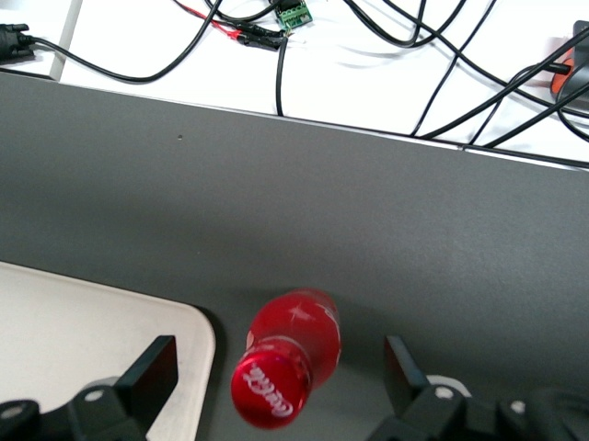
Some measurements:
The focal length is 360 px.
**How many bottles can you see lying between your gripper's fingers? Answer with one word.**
One

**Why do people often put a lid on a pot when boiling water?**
To heat it faster

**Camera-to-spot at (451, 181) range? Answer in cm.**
30.6

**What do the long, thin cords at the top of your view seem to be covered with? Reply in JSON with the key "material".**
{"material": "rubber or plastic"}

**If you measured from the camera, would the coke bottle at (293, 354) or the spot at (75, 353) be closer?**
coke bottle at (293, 354)

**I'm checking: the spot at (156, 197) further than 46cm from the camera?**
No

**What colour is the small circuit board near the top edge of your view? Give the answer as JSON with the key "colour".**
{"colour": "green"}

